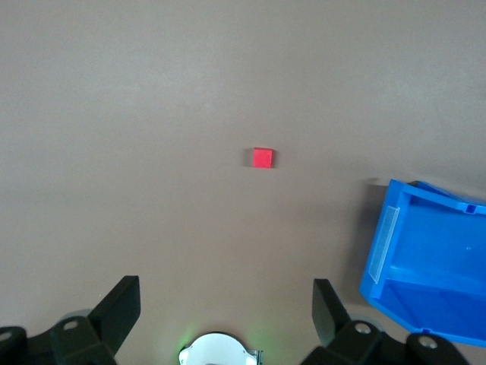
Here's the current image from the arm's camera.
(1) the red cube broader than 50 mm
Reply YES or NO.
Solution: NO.
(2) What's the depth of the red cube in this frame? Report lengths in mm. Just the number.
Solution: 564
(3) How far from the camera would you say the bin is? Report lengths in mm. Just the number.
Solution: 617
